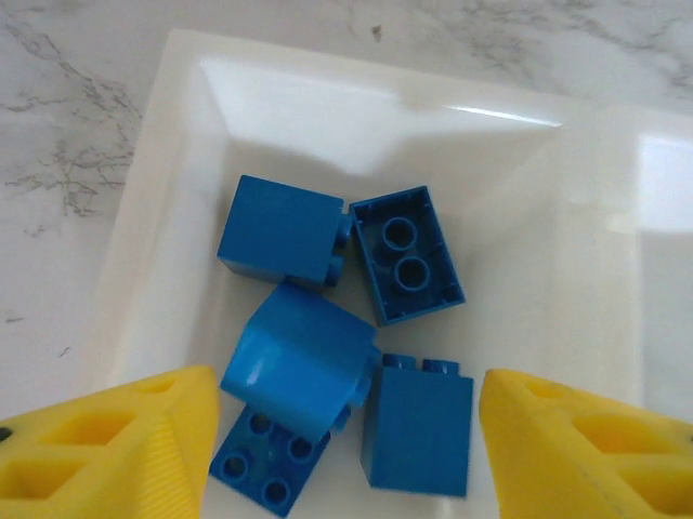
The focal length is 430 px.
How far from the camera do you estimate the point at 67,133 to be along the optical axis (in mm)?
187

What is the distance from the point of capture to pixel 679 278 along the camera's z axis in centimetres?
19.0

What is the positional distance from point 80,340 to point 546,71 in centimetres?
24.7

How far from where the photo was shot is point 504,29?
21.5 cm

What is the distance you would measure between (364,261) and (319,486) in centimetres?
8.8

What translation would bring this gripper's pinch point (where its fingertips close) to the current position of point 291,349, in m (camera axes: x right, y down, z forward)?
(-0.017, -0.001, 0.036)

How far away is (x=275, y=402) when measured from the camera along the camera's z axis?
5.09 inches

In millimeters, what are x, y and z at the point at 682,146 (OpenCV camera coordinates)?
(96, -32, 119)

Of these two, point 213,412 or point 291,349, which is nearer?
point 213,412

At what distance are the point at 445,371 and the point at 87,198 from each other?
164mm

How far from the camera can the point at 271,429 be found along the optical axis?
0.470 feet

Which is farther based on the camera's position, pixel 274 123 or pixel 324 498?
pixel 324 498

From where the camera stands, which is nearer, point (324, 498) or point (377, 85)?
point (377, 85)

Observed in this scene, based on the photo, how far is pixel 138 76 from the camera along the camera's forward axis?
196mm

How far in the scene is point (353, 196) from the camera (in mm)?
179

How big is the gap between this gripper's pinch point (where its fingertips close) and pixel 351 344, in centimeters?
4.3

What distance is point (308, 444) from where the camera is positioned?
0.14 meters

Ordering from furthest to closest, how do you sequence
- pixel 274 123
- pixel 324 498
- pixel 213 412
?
pixel 324 498 → pixel 274 123 → pixel 213 412

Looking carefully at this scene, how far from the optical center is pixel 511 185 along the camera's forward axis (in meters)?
0.14

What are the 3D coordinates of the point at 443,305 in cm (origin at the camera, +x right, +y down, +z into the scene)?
(3.6, 1.7, 15.3)

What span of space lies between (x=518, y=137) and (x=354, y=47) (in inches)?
4.61

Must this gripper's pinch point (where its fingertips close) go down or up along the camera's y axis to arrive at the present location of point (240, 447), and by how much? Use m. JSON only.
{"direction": "down", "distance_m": 0.035}

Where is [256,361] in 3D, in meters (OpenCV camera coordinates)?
(-0.027, 0.032, 0.130)

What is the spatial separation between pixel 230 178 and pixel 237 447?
0.312ft

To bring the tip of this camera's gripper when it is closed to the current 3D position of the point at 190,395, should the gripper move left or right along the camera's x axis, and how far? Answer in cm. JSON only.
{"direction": "left", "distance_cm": 3.1}

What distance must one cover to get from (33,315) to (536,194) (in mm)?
194

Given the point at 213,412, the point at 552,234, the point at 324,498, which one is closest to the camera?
the point at 213,412
